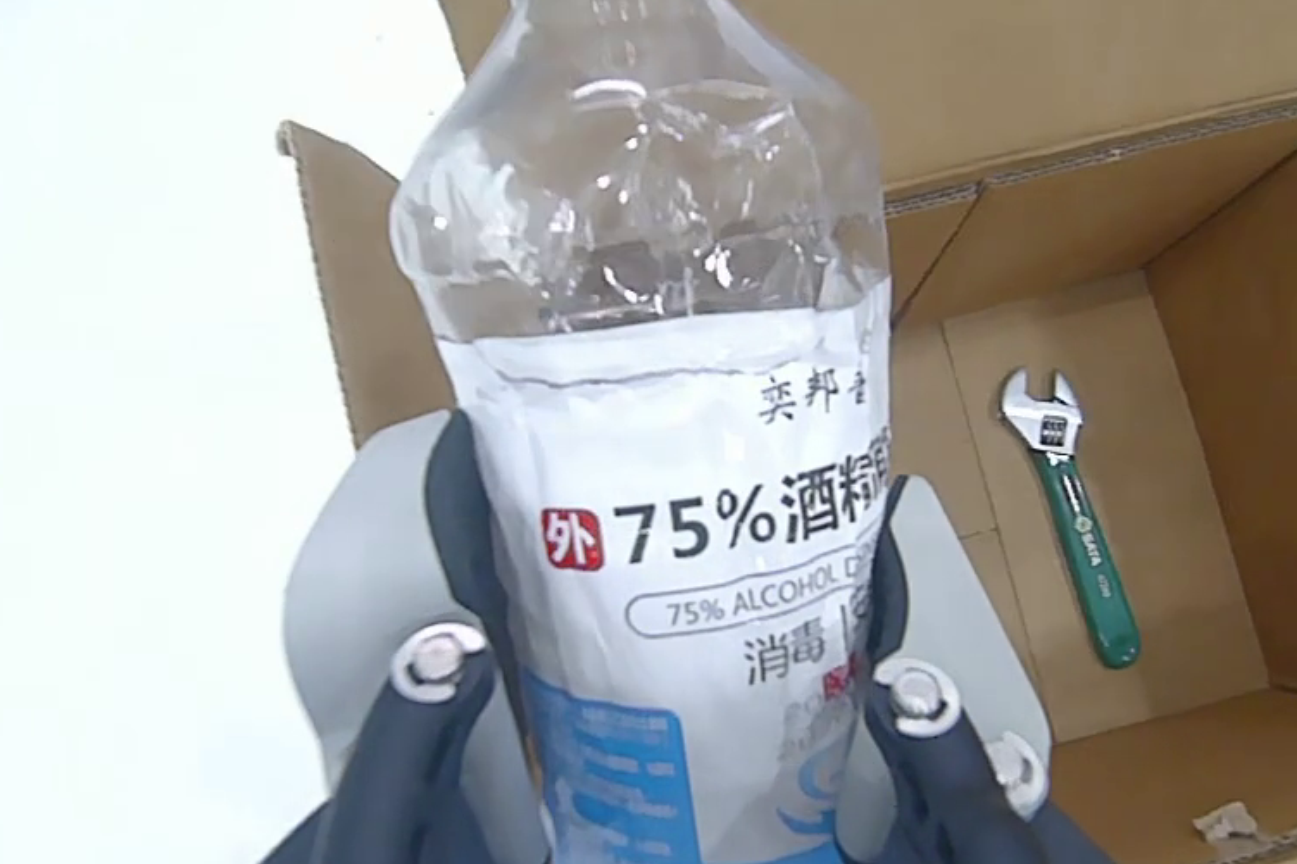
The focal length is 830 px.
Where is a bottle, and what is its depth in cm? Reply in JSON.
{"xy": [633, 264], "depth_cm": 8.9}
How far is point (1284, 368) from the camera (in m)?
0.375
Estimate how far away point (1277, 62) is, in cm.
28.0
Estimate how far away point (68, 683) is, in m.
0.393
